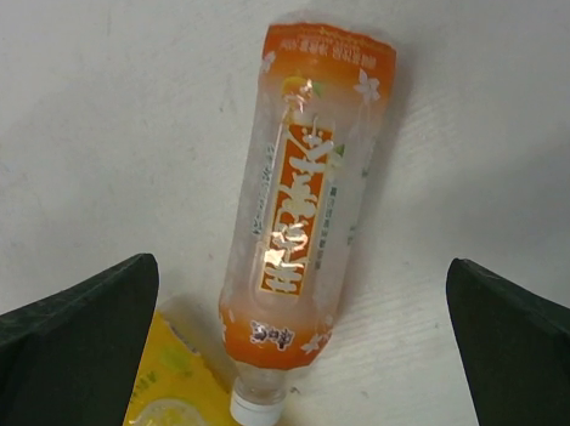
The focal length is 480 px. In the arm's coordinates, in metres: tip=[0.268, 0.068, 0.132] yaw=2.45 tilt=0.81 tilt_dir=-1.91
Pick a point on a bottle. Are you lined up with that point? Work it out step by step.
Bottle: at (326, 74)
Spot straight below the gripper: (382, 214)
Gap right in the picture ≈ -0.014 m
Gap up in the picture ≈ 0.069 m
Picture right, in the arm's axes = (cos(yaw), sin(yaw)) = (cos(2.45), sin(2.45)) = (-0.770, 0.638)
Picture up, in the arm's axes = (-sin(yaw), cos(yaw)) = (-0.638, -0.770)
Move = gap right · picture right + gap up · picture up = -0.014 · (-0.770, 0.638) + 0.069 · (-0.638, -0.770) = (-0.033, -0.062) m
Target = tip + move = (0.268, 0.068) + (-0.033, -0.062) = (0.235, 0.006) m
Length of the move = √((-0.033)² + (-0.062)²) = 0.070 m
Lined up (within 0.02 m)? 0.070 ≥ 0.02, so no
